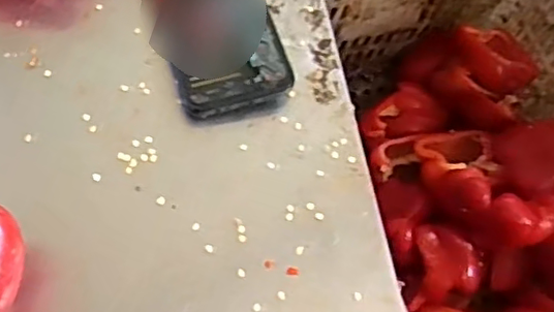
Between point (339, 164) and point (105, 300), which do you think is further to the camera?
point (339, 164)

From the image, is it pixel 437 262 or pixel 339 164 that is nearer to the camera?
pixel 339 164

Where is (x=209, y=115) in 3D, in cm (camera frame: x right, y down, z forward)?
(-4.7, -2.8, 41.4)

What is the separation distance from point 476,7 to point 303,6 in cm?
46.4

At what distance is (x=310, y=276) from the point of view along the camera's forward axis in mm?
383

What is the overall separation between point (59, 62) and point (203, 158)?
0.127 meters

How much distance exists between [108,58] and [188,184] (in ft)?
0.372

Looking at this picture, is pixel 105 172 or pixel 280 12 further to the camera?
pixel 280 12

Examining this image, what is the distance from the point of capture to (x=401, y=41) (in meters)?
0.863

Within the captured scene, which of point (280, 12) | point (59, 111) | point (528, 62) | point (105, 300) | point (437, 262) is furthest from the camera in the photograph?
point (528, 62)

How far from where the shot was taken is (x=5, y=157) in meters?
0.381

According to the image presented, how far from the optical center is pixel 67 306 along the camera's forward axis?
0.351 m

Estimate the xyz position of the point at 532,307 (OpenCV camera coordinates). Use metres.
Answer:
(0.273, 0.163, 0.739)

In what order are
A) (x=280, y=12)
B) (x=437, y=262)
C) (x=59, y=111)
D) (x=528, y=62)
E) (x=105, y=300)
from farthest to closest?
1. (x=528, y=62)
2. (x=437, y=262)
3. (x=280, y=12)
4. (x=59, y=111)
5. (x=105, y=300)

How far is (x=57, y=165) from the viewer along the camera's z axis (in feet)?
1.262

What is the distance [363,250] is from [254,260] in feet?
0.223

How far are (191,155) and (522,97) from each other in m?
0.556

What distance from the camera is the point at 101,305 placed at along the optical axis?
35.6 cm

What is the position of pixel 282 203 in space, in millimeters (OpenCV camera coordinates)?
(2, 30, 400)

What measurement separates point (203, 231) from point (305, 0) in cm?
19.8

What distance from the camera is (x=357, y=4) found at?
73.8 centimetres

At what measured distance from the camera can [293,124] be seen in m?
0.423

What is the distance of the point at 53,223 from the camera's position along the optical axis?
37.0 cm
